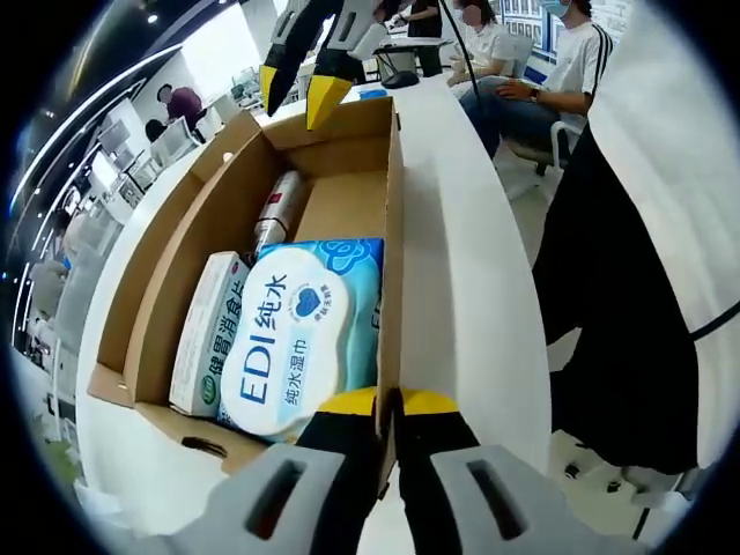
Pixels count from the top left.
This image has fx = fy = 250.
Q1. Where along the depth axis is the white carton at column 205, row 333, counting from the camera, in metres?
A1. about 0.124 metres

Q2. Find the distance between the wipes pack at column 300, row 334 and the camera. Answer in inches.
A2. about 4.7 inches

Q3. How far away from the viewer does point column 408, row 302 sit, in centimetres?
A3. about 18.7 centimetres

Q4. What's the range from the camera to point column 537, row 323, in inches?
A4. about 6.3 inches

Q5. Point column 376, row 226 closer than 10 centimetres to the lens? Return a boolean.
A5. false

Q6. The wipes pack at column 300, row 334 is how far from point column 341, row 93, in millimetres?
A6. about 162 millimetres

